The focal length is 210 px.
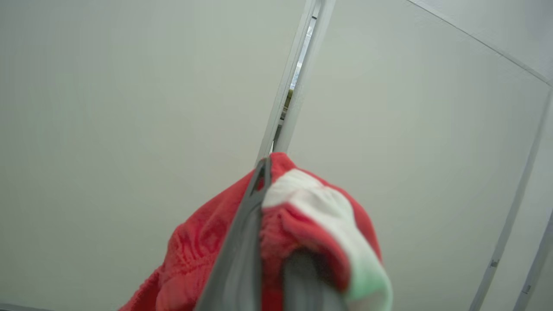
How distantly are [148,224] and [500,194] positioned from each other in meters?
1.350

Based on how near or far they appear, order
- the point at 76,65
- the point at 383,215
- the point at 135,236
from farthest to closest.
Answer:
the point at 383,215 → the point at 135,236 → the point at 76,65

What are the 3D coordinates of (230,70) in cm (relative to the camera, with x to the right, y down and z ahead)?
(-11.6, -21.9, 55.4)

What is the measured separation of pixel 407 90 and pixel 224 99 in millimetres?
573

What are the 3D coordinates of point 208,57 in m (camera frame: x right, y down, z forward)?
(-0.167, -0.246, 0.537)

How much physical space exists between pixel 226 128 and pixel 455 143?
2.675 ft

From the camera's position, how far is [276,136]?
62.0cm

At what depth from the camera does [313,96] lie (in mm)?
609

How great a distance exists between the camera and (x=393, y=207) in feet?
2.425

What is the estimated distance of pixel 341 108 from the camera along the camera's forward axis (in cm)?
63.4

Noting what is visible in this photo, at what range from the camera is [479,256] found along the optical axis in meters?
0.899

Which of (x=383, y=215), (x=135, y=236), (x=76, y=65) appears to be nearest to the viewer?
(x=76, y=65)

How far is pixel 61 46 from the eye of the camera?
46.0cm

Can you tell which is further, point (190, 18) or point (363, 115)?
point (363, 115)

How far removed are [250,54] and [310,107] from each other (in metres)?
0.219

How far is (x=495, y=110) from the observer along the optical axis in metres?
0.775

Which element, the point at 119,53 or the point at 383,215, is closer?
the point at 119,53

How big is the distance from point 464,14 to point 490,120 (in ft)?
1.341

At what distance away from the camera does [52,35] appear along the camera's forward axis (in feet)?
1.482

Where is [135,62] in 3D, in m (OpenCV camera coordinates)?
(-0.334, -0.221, 0.502)

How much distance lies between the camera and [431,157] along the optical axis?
740mm

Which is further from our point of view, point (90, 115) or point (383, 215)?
point (383, 215)

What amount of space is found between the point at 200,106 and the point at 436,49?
769 millimetres
